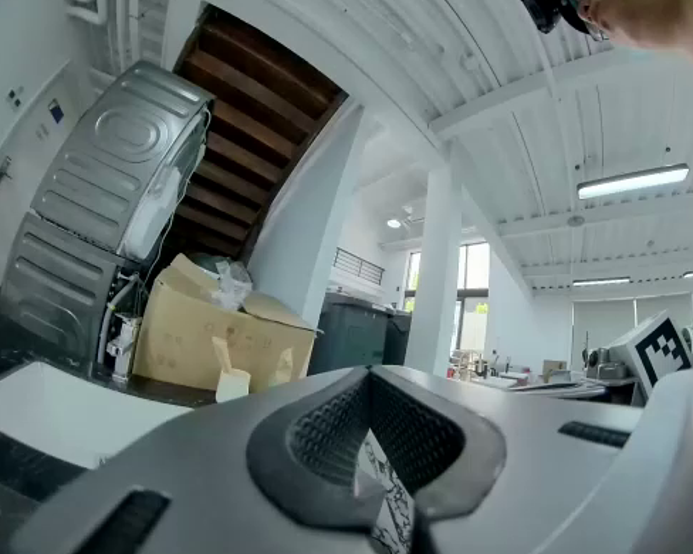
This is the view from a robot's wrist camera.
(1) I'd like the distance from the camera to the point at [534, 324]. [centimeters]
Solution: Approx. 443.6 centimeters.
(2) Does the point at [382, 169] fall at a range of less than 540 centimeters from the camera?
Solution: Yes.
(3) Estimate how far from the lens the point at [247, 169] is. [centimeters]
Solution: Approx. 171.8 centimeters.
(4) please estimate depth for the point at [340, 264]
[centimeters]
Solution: Approx. 464.4 centimeters.
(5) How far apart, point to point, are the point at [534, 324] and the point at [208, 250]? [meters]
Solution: Approx. 7.021 meters.
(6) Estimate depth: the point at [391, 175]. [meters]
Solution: Approx. 3.435 meters.
